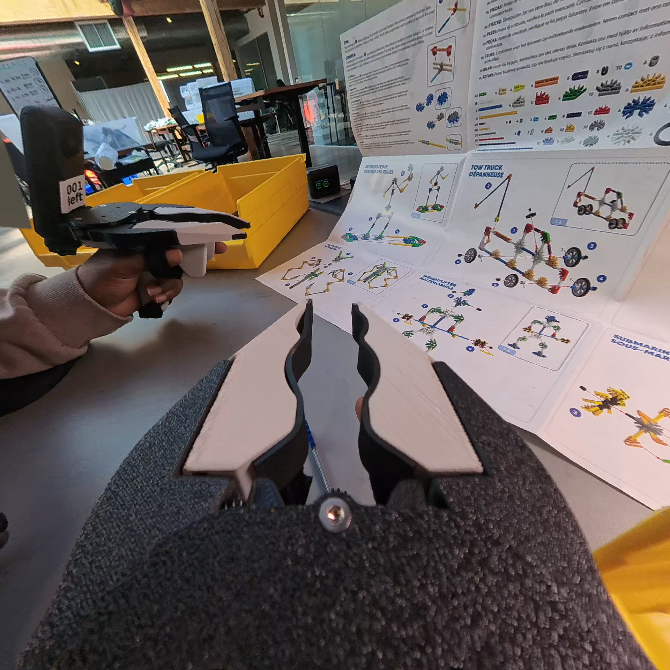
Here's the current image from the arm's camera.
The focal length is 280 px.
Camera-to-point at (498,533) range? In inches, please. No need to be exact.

Approximately 2 in.

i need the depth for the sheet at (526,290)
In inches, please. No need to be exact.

Approximately 12 in.

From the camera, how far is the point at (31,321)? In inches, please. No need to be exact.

Approximately 11 in.

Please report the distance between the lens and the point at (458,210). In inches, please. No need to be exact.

Approximately 14 in.

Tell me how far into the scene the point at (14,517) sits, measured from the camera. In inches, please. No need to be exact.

Approximately 8 in.

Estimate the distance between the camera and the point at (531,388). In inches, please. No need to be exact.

Approximately 8 in.

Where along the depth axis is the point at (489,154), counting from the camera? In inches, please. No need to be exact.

Approximately 12 in.

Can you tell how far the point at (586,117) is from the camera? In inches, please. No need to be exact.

Approximately 9 in.

